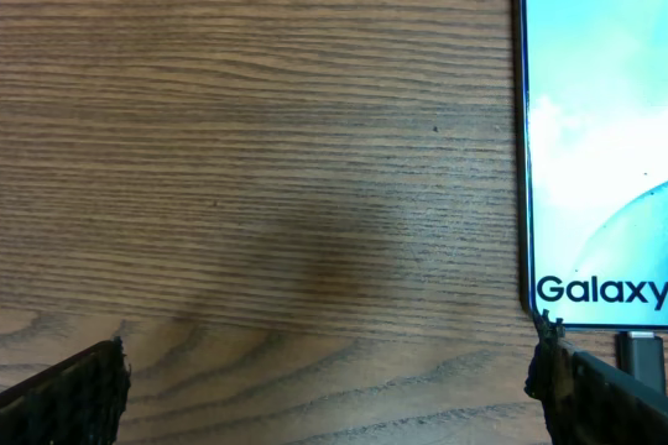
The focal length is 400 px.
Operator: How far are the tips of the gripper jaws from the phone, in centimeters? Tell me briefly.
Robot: 15.0 cm away.
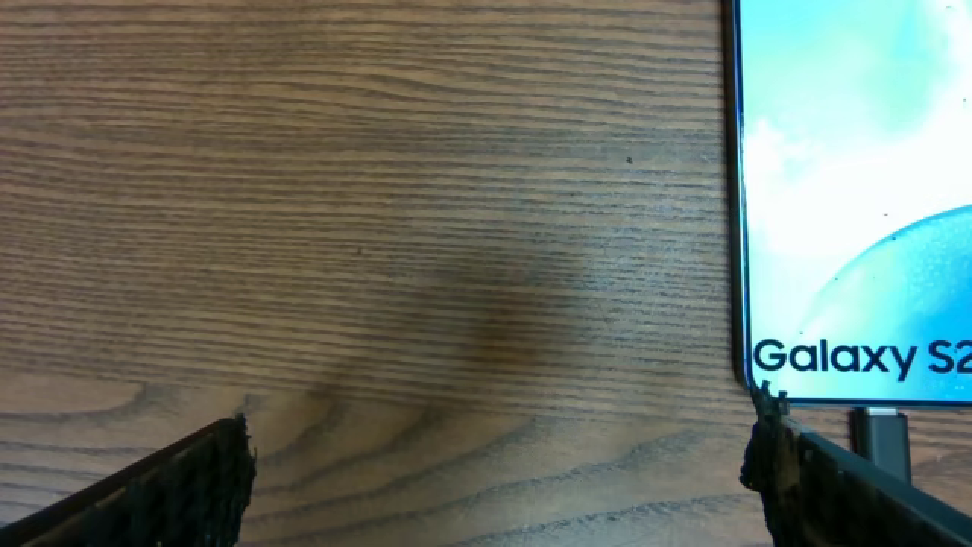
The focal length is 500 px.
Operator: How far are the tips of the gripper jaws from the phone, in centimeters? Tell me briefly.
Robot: 14.6 cm away.
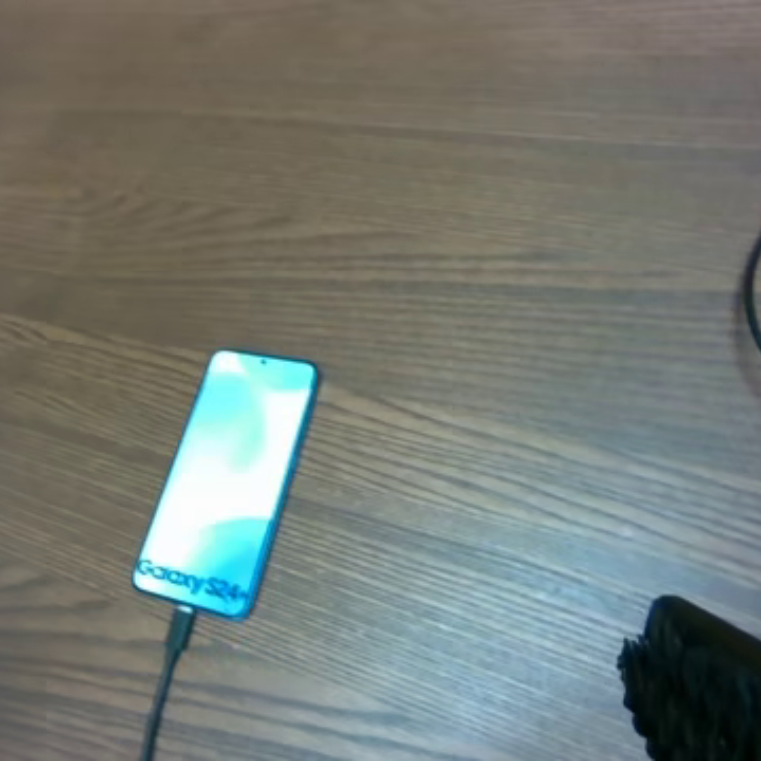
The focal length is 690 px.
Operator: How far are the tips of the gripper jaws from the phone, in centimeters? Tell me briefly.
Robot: 31.8 cm away.
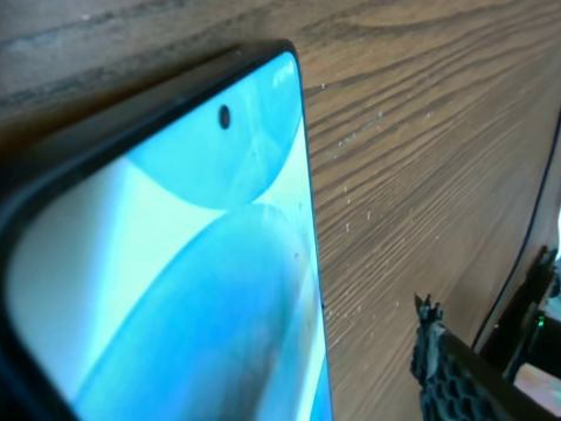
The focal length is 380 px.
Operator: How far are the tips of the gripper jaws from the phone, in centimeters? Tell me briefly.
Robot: 5.1 cm away.
